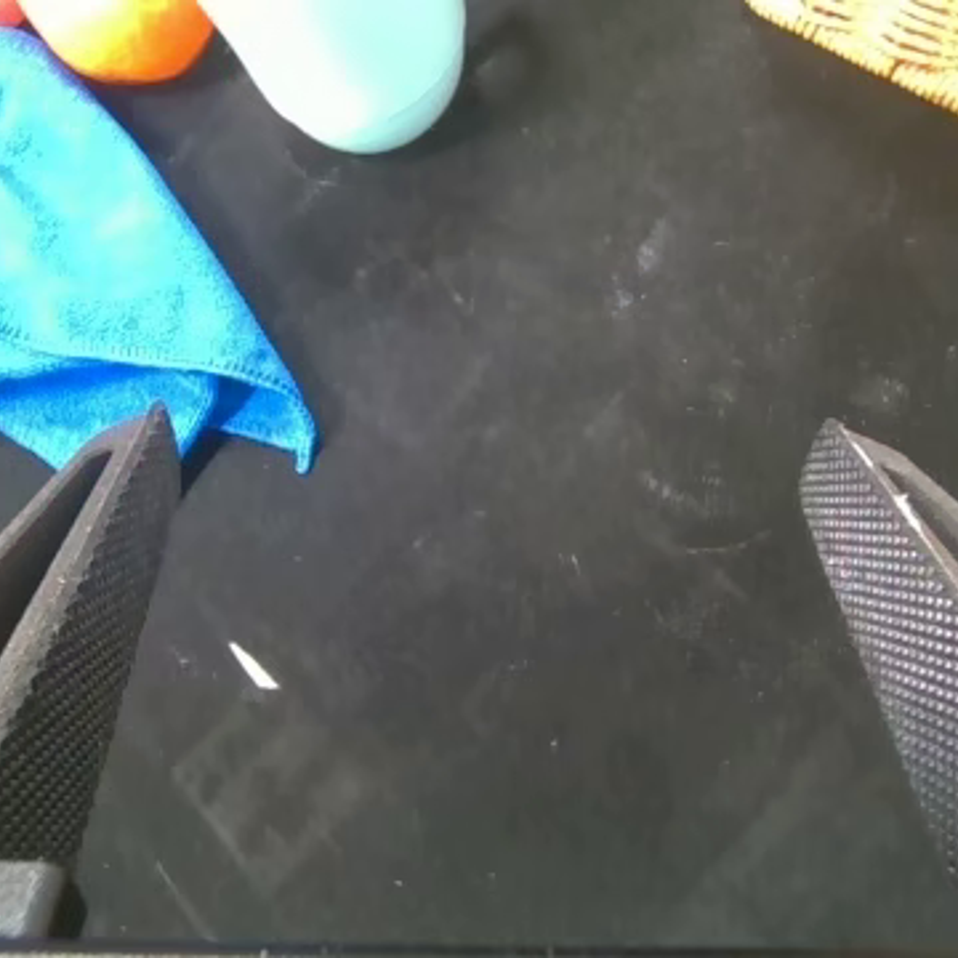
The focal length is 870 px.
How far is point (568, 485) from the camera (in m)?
0.260
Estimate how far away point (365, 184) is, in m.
0.303
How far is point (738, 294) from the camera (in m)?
0.261
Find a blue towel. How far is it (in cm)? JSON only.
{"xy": [14, 291], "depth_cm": 29.1}
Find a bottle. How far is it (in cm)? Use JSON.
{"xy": [352, 62], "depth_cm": 25.6}
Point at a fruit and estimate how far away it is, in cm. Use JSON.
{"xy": [126, 41], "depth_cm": 30.7}
